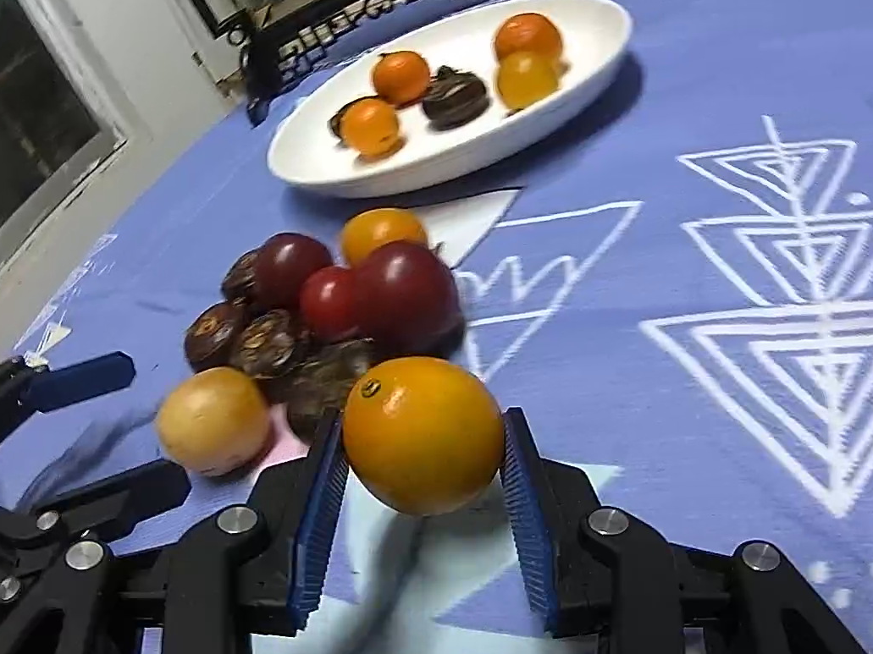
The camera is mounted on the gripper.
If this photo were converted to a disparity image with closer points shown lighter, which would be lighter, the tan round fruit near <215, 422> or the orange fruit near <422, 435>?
the orange fruit

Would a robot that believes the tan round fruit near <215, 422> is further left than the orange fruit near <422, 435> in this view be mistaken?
no

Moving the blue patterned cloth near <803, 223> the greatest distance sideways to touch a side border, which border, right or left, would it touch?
left

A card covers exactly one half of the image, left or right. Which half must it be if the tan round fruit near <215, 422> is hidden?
left

